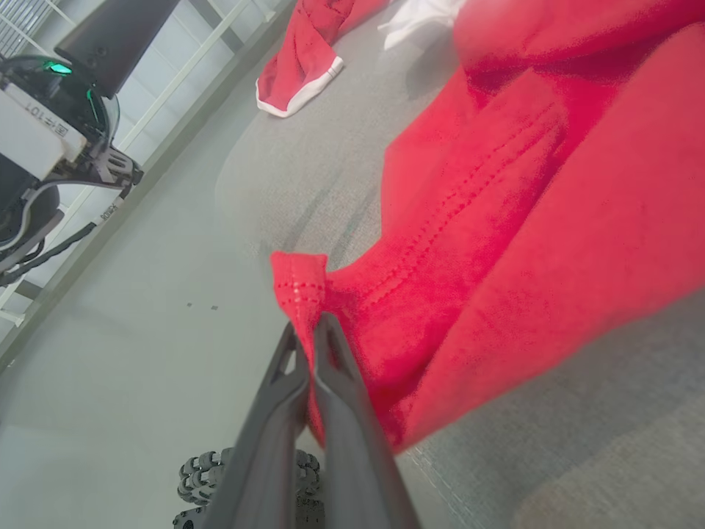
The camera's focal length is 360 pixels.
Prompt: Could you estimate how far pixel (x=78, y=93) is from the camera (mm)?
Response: 170 mm

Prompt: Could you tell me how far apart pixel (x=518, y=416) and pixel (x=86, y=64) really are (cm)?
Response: 25.2 cm

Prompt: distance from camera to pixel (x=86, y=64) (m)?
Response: 0.168 m

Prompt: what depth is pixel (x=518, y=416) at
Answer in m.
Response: 0.145 m

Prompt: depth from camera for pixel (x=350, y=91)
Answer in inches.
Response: 14.5 in

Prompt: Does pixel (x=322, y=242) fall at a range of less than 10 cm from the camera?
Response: no

